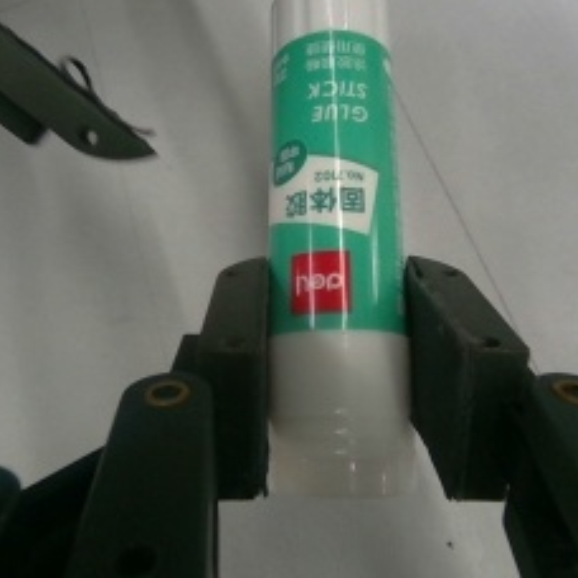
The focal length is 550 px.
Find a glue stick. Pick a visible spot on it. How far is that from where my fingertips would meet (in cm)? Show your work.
Where the fingertips would meet: pixel (331, 305), depth ≈ 11.2 cm
Glue stick: pixel (338, 343), depth ≈ 7.8 cm
Forward = object depth - fingertip depth = 7.8 - 11.2 = -3.4 cm
Right of the fingertips ≈ -0.2 cm
Down from the fingertips ≈ 0.3 cm
Distance = √(forward² + right² + down²) = √((-3.4)² + (-0.2)² + 0.3²) = 3.4 cm
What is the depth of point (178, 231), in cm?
16.9
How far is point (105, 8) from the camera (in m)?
0.208
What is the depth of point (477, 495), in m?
0.073
